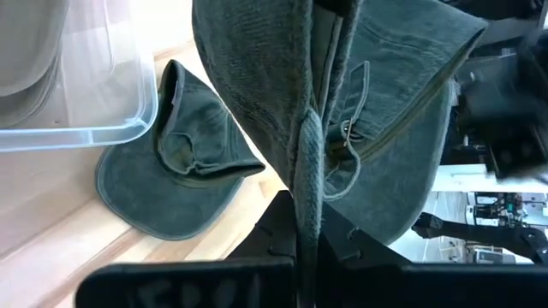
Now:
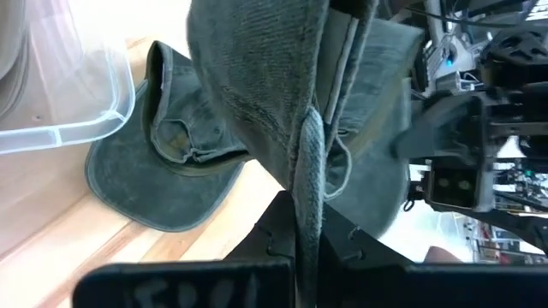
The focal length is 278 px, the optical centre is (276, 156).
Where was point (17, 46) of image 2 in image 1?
[52, 56]
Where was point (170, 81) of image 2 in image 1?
[181, 97]
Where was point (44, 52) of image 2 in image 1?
[70, 63]
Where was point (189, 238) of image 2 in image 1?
[186, 247]
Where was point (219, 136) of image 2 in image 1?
[220, 152]
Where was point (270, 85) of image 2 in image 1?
moved
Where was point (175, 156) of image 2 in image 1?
[179, 168]
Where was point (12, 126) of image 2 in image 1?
[33, 127]
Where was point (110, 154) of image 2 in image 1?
[120, 161]
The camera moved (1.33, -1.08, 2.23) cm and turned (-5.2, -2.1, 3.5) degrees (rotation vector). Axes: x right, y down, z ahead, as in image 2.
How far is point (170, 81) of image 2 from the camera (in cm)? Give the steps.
Same point in image 1: (181, 97)
Lens distortion: small
With the camera's turn undone = (181, 97) rotated by (5.2, 2.1, -3.5) degrees = (186, 77)
Disparity in x = 186 − 170 = 16 px
Pixels from centre = 186 − 276 = -90 px
Depth = (focal length × move right − pixels from centre × move ahead) ÷ disparity = (278 × 1.33 − (-90) × 2.23) ÷ 16 = (369.74 − (-200.7)) ÷ 16 = 570.44 ÷ 16 = 35.7 cm
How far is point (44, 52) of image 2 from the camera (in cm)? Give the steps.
Same point in image 1: (70, 63)
Lens distortion: small
With the camera's turn undone = (70, 63) rotated by (5.2, 2.1, -3.5) degrees = (73, 50)
Disparity in x = 73 − 44 = 29 px
Pixels from centre = 73 − 276 = -203 px
Depth = (focal length × move right − pixels from centre × move ahead) ÷ disparity = (278 × 1.33 − (-203) × 2.23) ÷ 29 = (369.74 − (-452.69)) ÷ 29 = 822.43 ÷ 29 = 28.4 cm
